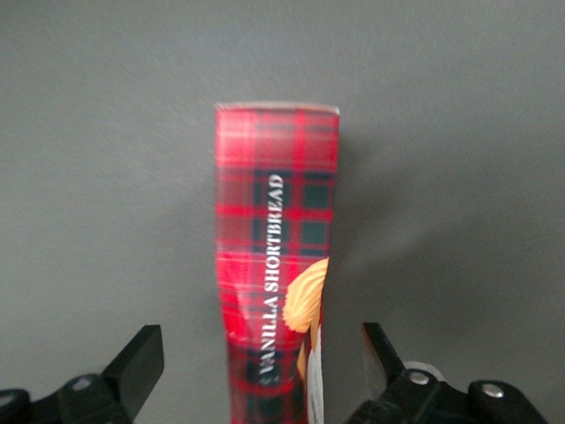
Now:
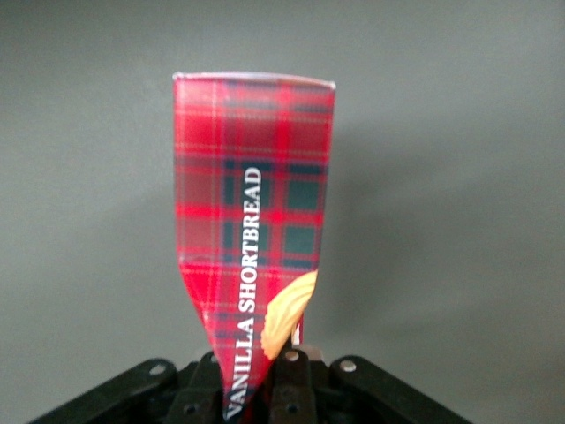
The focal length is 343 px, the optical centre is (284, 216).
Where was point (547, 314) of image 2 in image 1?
out of view
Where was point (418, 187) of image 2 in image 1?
[523, 121]
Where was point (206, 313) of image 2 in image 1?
moved
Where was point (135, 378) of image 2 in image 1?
on the gripper
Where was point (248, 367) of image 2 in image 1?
moved
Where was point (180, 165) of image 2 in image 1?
moved
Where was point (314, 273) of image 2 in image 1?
moved
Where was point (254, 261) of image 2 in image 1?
moved
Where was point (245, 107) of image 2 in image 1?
moved
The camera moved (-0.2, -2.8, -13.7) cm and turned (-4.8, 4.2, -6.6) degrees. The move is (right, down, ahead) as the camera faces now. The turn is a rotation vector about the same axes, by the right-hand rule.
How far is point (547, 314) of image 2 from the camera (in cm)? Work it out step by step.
In image 1: out of view, so can't triangulate
Depth by eye ≈ 37.5 cm
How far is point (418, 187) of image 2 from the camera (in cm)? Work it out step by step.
In image 1: (523, 121)
Lens distortion: small
With the camera's turn undone = (523, 121) rotated by (4.8, -4.2, 6.6) degrees = (503, 121)
Parallax in x = 503 − 418 = 85 px
Pixels from centre = 503 − 284 = 219 px
Depth = (focal length × move right − pixels from centre × move ahead) ÷ parallax = (343 × (-0.2) − 219 × (-13.7)) ÷ 85 = (-68.6 − (-3000.3)) ÷ 85 = 2931.7 ÷ 85 = 34.5 cm
